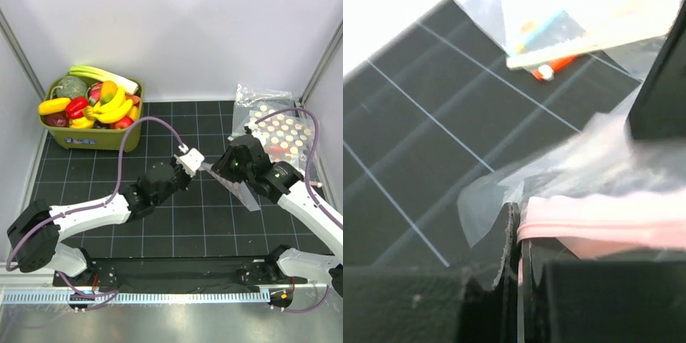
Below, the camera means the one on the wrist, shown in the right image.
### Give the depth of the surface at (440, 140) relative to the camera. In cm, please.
43.3

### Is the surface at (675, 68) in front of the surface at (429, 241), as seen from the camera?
Yep

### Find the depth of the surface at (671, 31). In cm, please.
10.2

